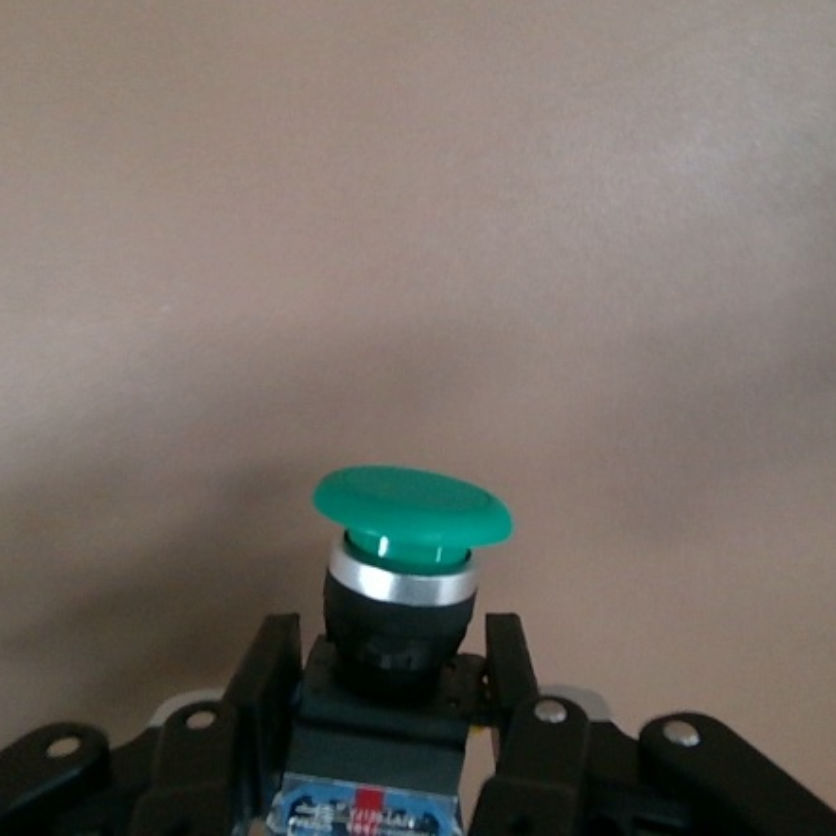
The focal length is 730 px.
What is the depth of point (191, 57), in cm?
26.9
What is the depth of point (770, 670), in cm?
30.2
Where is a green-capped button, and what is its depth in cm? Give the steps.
Location: (417, 522)
Edges: (316, 507), (509, 535)
Apparent span = sqrt((509 - 316)^2 + (535 - 507)^2) = 195 px
Actual span: about 3.7 cm
Depth = focal length * actual span / apparent span = 730 * 3.7 / 195 = 13.9 cm
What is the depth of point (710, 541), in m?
0.294
